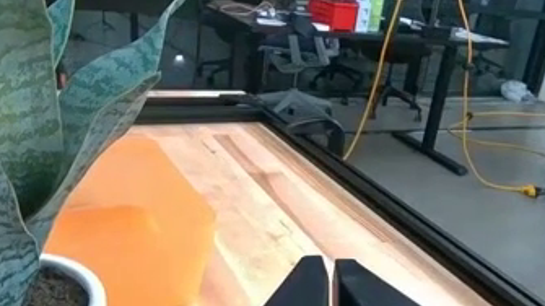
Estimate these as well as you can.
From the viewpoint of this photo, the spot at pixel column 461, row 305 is 398 mm away.
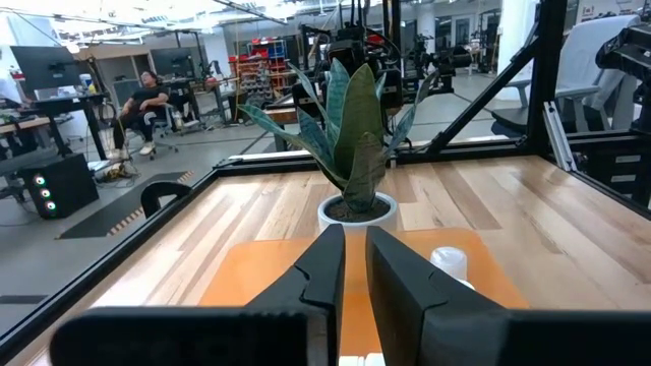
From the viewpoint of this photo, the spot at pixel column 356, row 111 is 336 mm away.
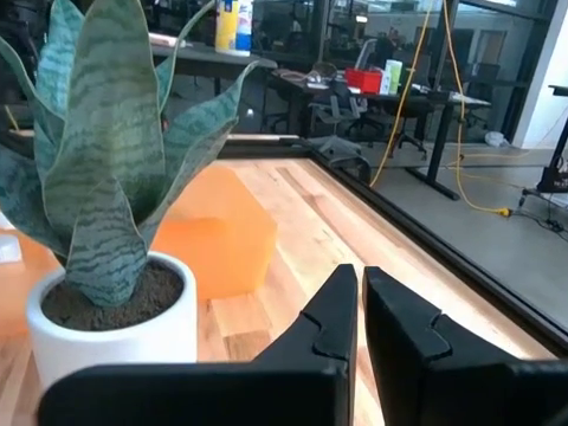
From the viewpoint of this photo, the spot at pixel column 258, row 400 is 35 mm away.
